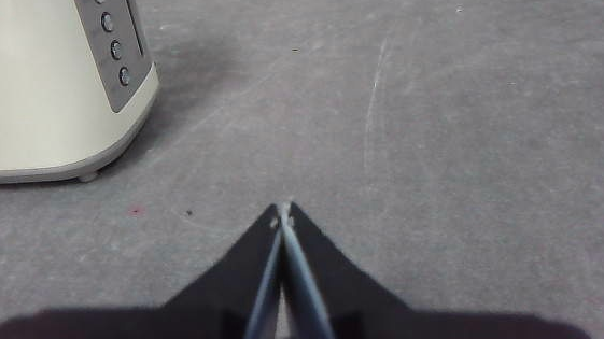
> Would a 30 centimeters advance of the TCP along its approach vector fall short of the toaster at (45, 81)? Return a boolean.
False
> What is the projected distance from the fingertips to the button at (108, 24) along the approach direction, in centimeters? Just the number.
23.4
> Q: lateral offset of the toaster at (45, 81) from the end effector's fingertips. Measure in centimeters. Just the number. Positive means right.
-14.8
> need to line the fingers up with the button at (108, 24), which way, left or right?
left
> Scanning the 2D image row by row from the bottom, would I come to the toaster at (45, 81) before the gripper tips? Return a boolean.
False
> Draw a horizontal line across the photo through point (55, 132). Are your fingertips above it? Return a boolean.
False
